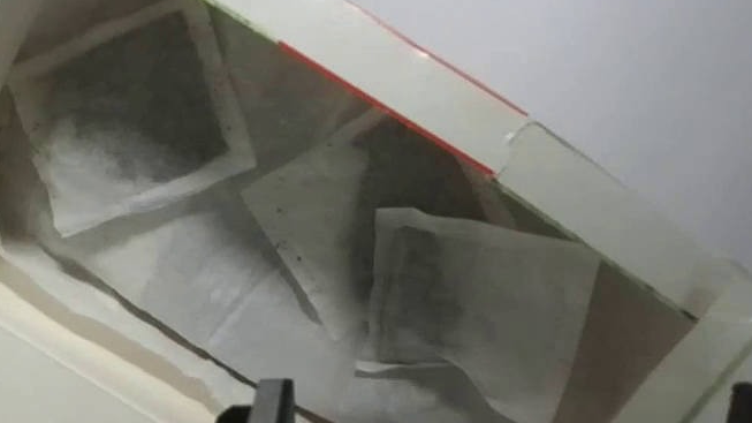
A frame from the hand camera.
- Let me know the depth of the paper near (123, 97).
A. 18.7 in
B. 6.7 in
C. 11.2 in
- C.
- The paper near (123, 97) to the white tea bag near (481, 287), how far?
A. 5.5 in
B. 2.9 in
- A.
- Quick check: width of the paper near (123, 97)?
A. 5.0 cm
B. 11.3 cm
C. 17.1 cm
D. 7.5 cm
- D.
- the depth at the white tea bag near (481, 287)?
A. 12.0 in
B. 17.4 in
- A.
